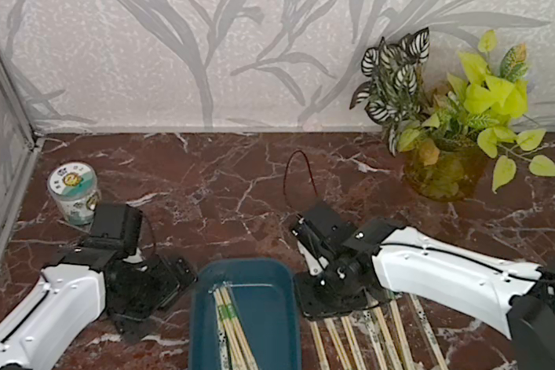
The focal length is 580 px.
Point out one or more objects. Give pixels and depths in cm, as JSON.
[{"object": "potted green plant", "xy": [442, 133], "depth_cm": 98.0}, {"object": "small printed tin can", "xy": [72, 185], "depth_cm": 103.2}]
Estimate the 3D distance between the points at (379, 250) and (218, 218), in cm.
48.9
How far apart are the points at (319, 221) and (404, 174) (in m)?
0.461
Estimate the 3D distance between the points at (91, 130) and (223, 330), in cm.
56.6
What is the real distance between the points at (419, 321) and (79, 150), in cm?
75.6
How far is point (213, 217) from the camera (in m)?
1.088
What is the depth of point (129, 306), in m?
0.759
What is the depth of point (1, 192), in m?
1.182
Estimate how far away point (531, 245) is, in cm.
105.4
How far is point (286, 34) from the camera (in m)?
1.101
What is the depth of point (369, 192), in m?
1.129
